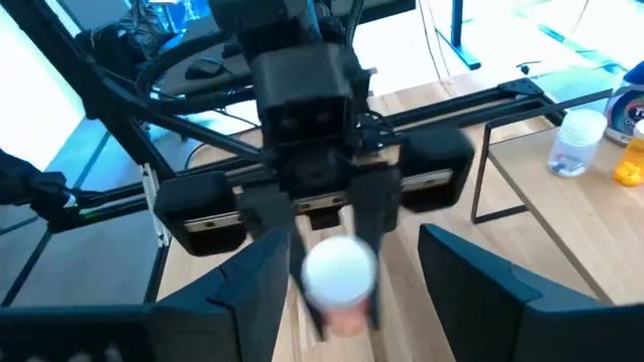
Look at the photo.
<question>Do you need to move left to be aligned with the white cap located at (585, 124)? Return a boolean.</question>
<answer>false</answer>
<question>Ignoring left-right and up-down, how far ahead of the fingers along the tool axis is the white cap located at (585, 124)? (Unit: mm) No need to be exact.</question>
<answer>199</answer>
